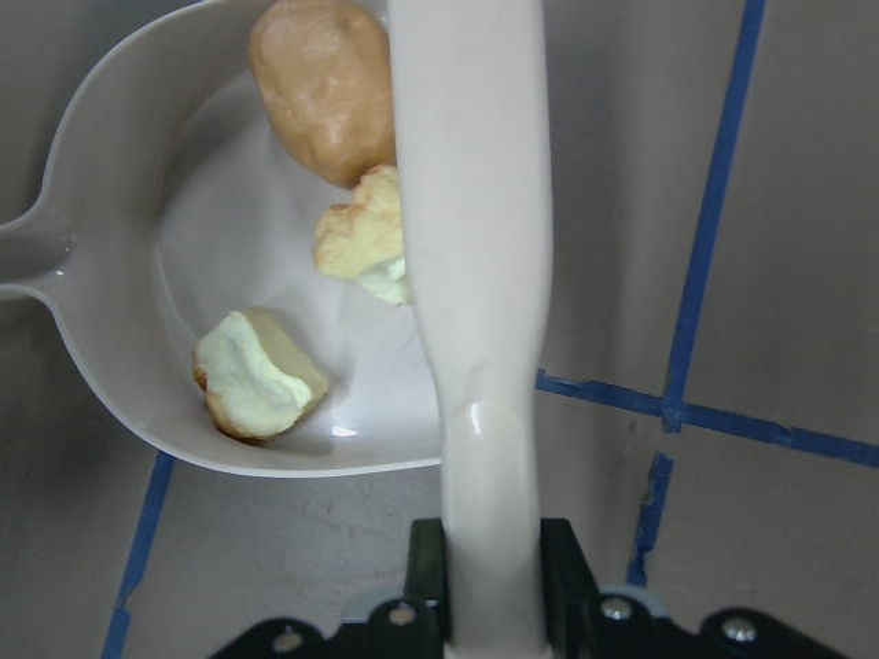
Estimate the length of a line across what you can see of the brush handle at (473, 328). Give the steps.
Real span ≈ 3.2 cm
Edge pixels: (420, 332), (545, 325)
Span in pixels = √((545 − 420)² + (332 − 325)²) = 125 px
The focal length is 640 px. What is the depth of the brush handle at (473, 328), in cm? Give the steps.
Distance = focal length × real span ÷ span in pixels = 640 × 3.2 ÷ 125 = 16.4 cm
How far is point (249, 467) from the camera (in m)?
0.27
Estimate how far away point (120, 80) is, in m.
0.29
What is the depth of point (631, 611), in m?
0.11
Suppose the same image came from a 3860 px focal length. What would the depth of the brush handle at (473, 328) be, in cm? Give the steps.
Distance = focal length × real span ÷ span in pixels = 3860 × 3.2 ÷ 125 = 98.8 cm
